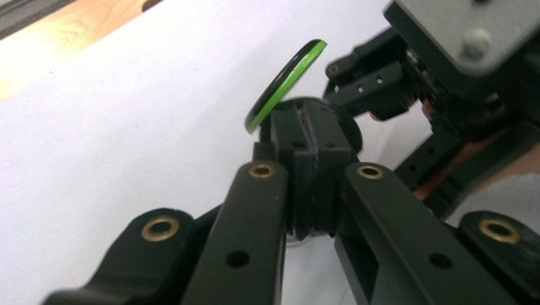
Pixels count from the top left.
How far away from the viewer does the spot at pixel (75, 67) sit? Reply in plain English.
Looking through the camera, the spot at pixel (75, 67) is about 10.5 in away.
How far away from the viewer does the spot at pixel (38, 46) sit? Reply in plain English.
Looking through the camera, the spot at pixel (38, 46) is about 11.9 in away.
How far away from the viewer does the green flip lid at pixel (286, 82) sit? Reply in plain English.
Looking through the camera, the green flip lid at pixel (286, 82) is about 4.7 in away.
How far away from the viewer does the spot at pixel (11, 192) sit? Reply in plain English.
Looking through the camera, the spot at pixel (11, 192) is about 8.1 in away.
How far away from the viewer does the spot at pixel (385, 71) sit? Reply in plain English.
Looking through the camera, the spot at pixel (385, 71) is about 5.6 in away.
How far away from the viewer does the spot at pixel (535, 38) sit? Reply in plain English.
Looking through the camera, the spot at pixel (535, 38) is about 3.4 in away.
